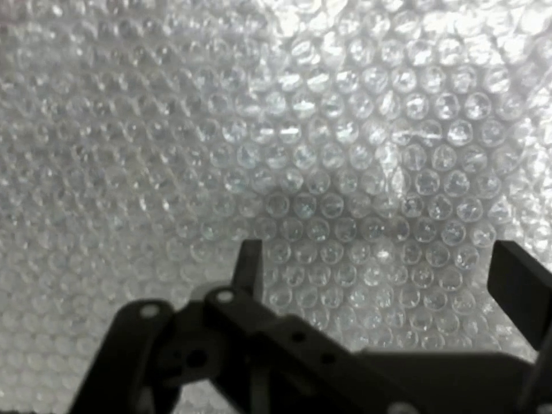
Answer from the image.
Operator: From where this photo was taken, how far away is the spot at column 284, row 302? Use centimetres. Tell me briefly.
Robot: It's roughly 20 cm from the lens.
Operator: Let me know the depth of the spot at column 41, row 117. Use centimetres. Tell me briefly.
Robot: 20 cm.
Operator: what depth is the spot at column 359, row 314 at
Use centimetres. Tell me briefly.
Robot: It's 20 cm away.
